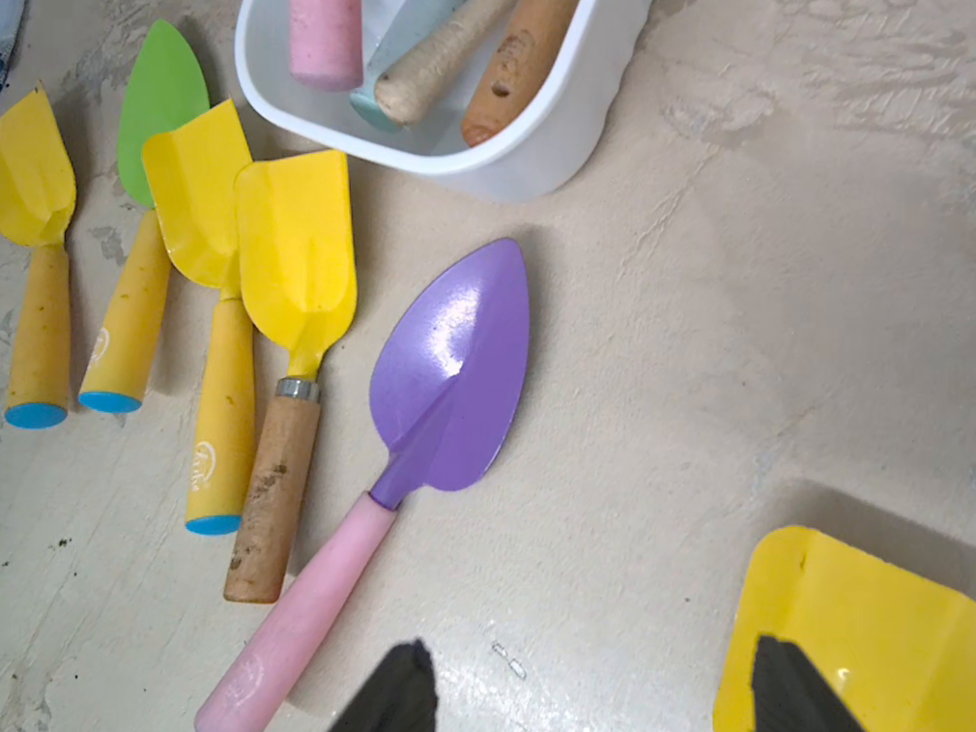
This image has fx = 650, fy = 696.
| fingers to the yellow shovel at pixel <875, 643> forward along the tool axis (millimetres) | 78 |
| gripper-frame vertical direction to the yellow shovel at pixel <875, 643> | down |
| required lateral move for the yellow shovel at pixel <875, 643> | right |
